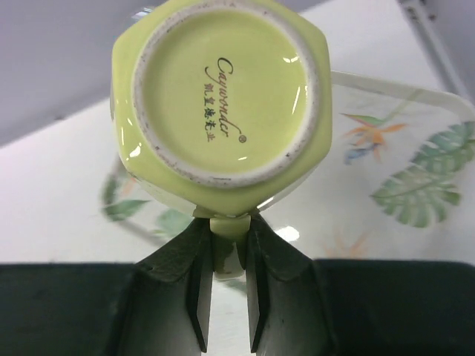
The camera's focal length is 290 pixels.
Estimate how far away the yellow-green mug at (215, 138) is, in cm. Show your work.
Actual span ~ 6.8 cm
Edge pixels: (118, 138), (330, 138)
Apparent span = 330 - 118 = 212 px
Distance = focal length * actual span / apparent span = 290 * 6.8 / 212 = 9.3 cm
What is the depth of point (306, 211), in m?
0.36
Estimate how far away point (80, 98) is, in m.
0.53
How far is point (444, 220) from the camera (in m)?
0.31
